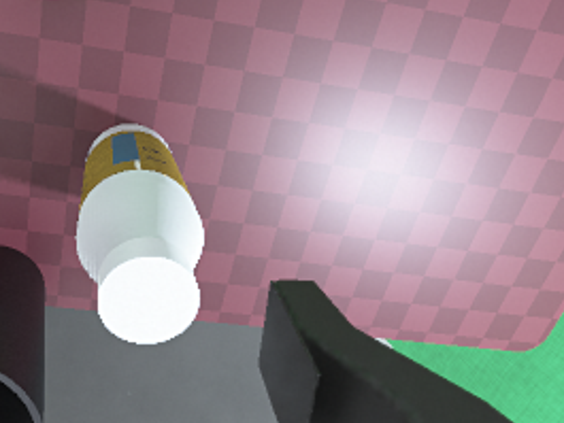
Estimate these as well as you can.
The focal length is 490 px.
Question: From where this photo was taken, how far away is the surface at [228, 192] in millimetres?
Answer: approx. 278 mm

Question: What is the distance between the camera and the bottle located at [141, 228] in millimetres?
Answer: approx. 148 mm

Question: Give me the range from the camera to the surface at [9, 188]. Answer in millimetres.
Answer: approx. 235 mm

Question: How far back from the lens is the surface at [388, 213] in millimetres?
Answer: approx. 317 mm

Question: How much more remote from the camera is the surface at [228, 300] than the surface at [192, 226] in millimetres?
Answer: approx. 138 mm

